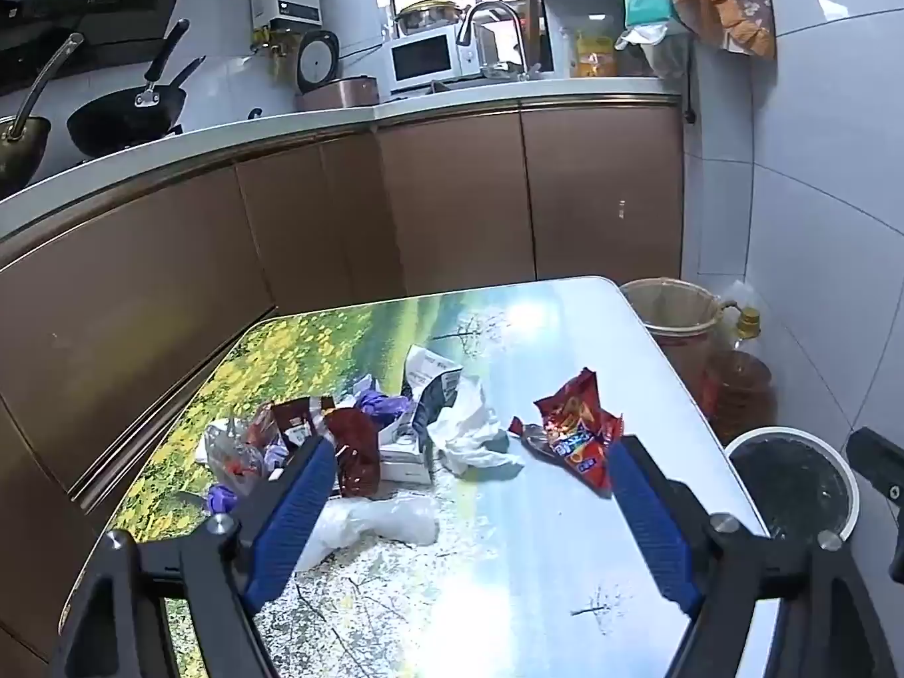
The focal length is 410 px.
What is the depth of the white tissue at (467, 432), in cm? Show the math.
True size ≈ 5.5 cm
Edges: (436, 450), (496, 417)
Size in pixels = √((496 - 436)² + (450 - 417)²) = 68 px
Distance from the camera = focal length × true size / size in pixels = 410 × 5.5 / 68 = 33.2 cm
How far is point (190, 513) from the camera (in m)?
0.28
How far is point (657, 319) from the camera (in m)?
1.00
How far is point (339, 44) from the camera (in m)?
1.47
